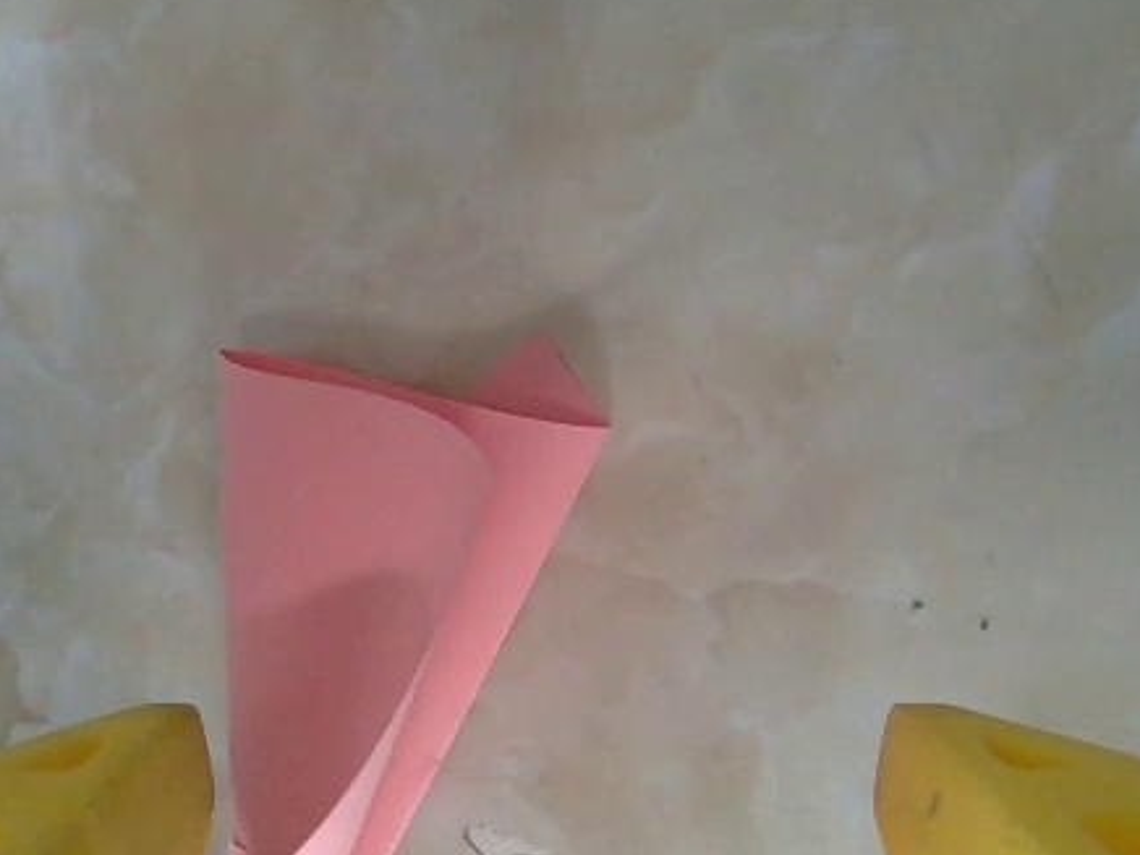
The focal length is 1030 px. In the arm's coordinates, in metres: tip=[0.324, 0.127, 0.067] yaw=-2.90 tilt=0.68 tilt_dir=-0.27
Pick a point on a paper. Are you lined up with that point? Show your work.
Paper: pixel (396, 513)
Going straight down, the gripper lands at: (785, 580)
Error right in the image ~ -0.066 m
Error up in the image ~ 0.000 m
Image right, in the arm's axes = (cos(yaw), sin(yaw)) = (cos(-2.90), sin(-2.90)) = (-0.971, -0.239)
Image up, in the arm's axes = (-sin(yaw), cos(yaw)) = (0.239, -0.971)
Move = error right * image right + error up * image up = -0.066 * (-0.971, -0.239) + 0.000 * (0.239, -0.971) = (0.064, 0.016) m
New position = tip + move = (0.324, 0.127) + (0.064, 0.016) = (0.388, 0.143) m
Length of the move = sqrt(0.064**2 + 0.016**2) = 0.066 m
Lined up (within 0.02 m)? 0.066 >= 0.02, so no
